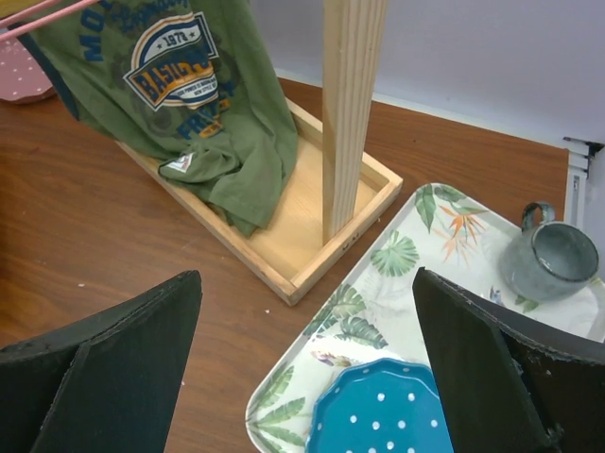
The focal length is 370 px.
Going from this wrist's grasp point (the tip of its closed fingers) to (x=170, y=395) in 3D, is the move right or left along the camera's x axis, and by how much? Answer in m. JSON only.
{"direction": "left", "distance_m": 0.043}

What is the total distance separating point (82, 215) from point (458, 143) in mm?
624

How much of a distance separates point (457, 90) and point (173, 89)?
0.466 metres

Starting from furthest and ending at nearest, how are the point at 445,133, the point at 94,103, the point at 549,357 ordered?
the point at 445,133, the point at 94,103, the point at 549,357

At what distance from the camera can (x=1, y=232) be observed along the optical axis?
0.574 m

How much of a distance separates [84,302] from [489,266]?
578mm

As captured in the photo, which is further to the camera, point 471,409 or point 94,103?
point 94,103

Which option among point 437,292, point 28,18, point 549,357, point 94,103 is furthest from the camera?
point 94,103

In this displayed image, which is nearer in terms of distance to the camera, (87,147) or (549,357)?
(549,357)

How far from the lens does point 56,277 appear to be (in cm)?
54.0

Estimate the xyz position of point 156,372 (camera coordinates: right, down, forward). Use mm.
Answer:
(-44, 40, 105)

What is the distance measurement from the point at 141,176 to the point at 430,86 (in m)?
0.519

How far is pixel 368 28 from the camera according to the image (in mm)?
246

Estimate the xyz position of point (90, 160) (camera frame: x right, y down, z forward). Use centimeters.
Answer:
(-37.5, -12.2, 62.9)

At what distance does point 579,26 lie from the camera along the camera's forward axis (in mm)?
493

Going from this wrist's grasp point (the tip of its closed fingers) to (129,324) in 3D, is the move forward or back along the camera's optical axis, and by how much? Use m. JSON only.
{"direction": "back", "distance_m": 0.059}

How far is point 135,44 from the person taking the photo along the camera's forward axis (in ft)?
1.563

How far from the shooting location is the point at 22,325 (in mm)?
512

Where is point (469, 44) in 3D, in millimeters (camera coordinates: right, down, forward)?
(244, -288, 564)

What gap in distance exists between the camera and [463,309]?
0.101 m

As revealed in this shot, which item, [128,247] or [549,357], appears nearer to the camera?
[549,357]

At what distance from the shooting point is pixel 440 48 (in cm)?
58.5

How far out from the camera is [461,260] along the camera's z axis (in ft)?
1.746

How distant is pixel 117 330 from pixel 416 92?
691mm

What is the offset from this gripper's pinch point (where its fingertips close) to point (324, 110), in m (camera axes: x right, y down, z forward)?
(0.013, -0.114, 0.145)

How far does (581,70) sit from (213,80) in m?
0.543

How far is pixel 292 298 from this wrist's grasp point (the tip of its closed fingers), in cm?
34.3
